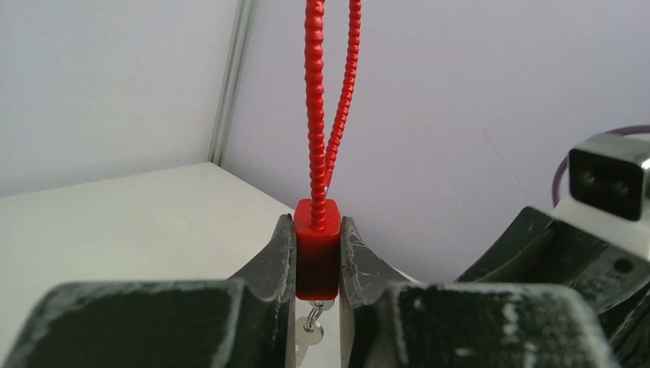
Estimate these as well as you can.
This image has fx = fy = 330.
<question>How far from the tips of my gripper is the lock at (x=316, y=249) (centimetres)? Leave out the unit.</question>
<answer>3.2</answer>
